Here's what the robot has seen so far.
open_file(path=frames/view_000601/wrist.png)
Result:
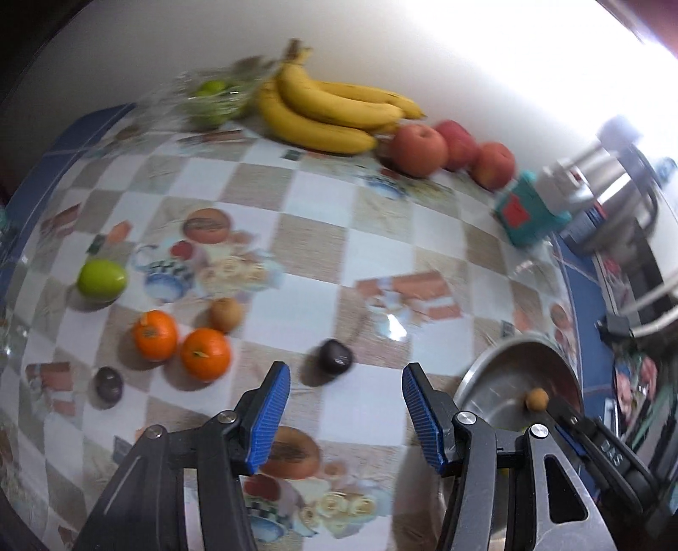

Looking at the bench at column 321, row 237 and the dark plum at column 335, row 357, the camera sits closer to the dark plum.
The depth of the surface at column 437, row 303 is 9 inches.
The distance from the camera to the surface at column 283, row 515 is 5 inches.
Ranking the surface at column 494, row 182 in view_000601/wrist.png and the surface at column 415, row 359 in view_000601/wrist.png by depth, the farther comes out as the surface at column 494, row 182 in view_000601/wrist.png.
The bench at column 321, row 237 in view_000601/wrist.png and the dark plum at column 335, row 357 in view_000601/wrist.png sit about 4 inches from each other.
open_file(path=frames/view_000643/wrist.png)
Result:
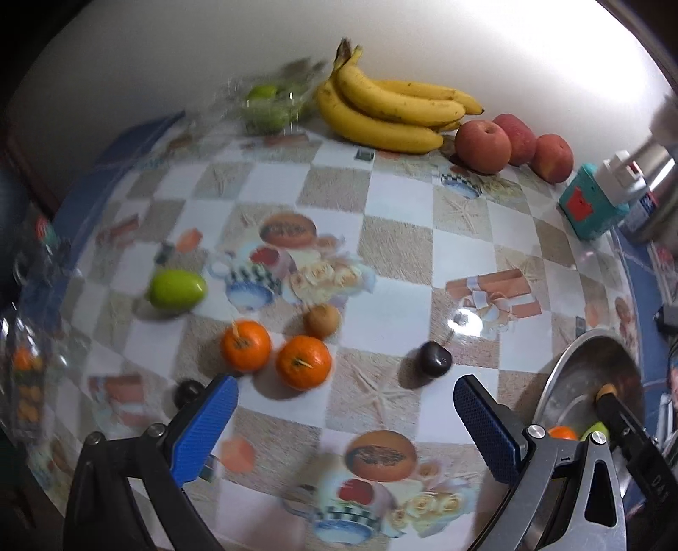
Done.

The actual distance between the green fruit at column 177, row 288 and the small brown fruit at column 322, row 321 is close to 5 inches.
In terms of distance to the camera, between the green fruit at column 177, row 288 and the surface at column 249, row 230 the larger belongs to the surface at column 249, row 230.
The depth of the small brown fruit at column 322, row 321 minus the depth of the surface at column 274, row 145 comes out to -4 inches.
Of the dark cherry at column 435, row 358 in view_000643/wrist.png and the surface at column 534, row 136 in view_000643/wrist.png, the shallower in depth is the dark cherry at column 435, row 358 in view_000643/wrist.png.
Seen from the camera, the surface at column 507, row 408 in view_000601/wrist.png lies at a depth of 8 inches.
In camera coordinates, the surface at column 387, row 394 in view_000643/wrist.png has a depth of 7 inches.
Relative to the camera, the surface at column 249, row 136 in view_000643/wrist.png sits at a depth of 12 inches.
